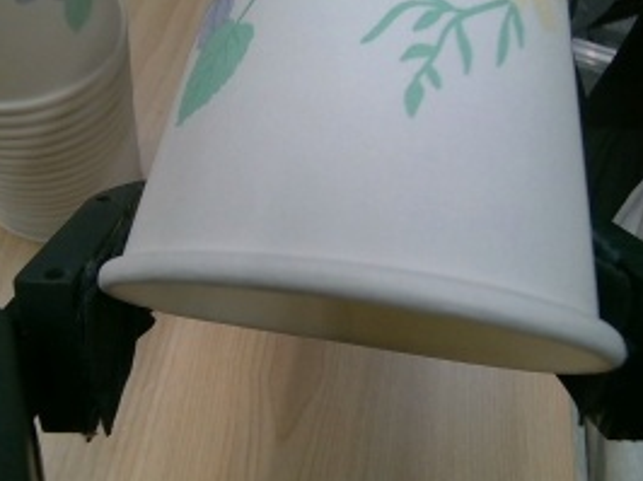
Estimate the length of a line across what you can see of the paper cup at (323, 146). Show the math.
Actual size ≈ 5.9 cm
Edges: (160, 146), (578, 146)
Apparent size = 578 - 160 = 418 px
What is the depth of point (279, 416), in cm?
21.4
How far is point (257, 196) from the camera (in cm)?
6.2
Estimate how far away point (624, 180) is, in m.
0.296
